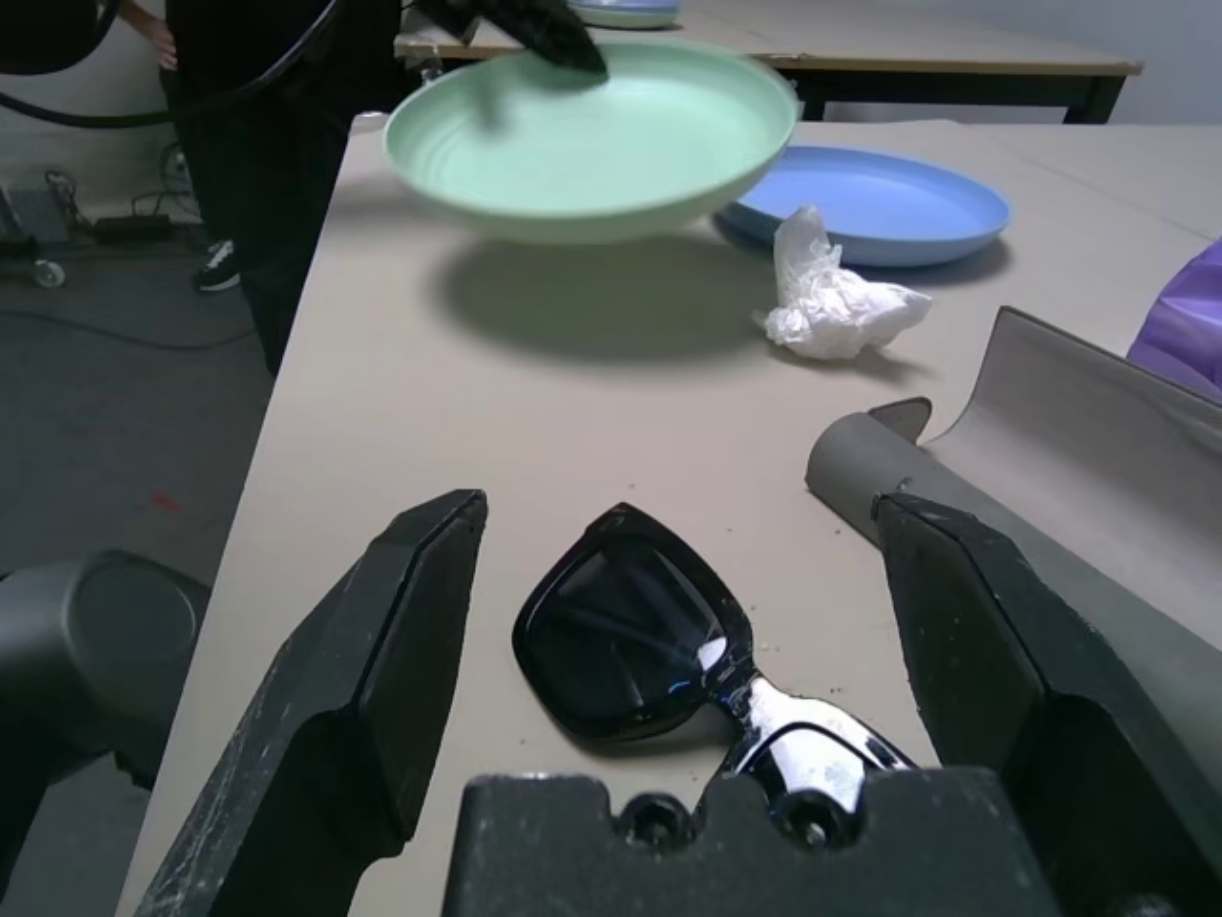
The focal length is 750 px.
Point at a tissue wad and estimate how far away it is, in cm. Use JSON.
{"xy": [833, 314], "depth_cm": 31.2}
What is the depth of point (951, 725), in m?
0.094
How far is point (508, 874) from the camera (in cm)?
5.5
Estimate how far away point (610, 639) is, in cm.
18.1
